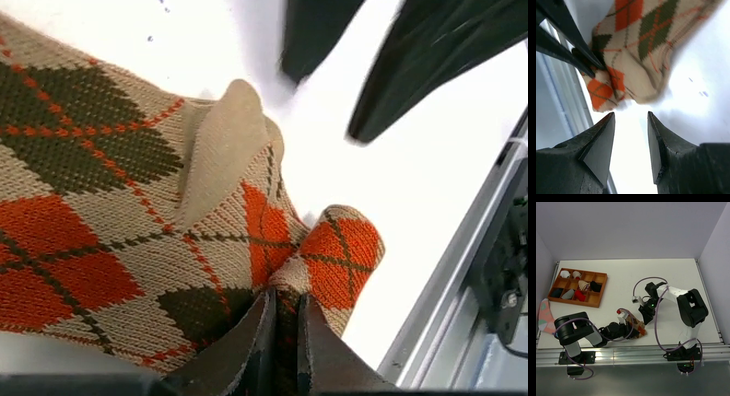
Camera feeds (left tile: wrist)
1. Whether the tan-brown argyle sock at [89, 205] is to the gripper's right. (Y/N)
N
